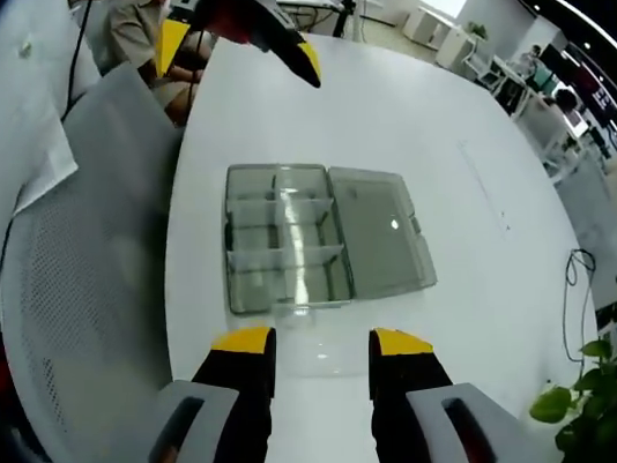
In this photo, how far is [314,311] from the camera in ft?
0.84

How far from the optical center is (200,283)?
9.61 inches

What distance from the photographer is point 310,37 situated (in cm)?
58.3

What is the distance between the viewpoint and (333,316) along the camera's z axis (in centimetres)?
25.7

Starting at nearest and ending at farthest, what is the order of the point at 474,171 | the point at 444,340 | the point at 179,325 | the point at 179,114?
the point at 179,325 → the point at 444,340 → the point at 474,171 → the point at 179,114

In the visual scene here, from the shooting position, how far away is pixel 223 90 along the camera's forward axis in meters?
0.39

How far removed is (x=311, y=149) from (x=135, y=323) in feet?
1.08

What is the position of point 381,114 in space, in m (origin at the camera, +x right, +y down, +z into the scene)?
(0.148, -0.238, 0.442)

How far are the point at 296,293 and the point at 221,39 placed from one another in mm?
688

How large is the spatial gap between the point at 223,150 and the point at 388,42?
13.137 feet

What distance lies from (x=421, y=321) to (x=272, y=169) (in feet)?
0.86

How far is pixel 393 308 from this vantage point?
0.27m

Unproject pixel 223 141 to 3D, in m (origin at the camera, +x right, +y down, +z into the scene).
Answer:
(-0.129, -0.133, 0.333)

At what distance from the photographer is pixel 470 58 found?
2.21m

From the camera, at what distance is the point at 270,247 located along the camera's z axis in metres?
0.28

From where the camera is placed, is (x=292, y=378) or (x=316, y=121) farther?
(x=316, y=121)

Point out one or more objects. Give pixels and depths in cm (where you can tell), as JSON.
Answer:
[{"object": "box", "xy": [322, 233], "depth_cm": 29.2}, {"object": "mesh chair", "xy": [81, 262]}]

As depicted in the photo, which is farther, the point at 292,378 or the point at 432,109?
the point at 432,109
